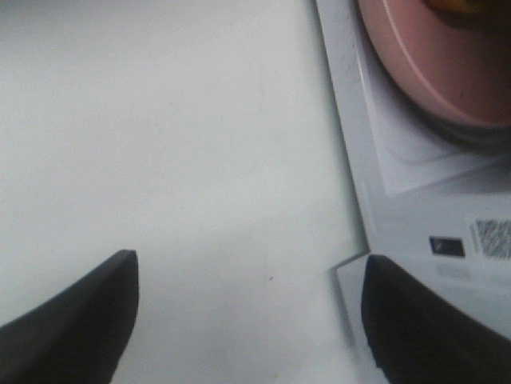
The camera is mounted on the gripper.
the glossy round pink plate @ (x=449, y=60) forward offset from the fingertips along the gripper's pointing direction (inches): 7.4
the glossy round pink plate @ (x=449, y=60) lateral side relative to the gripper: right
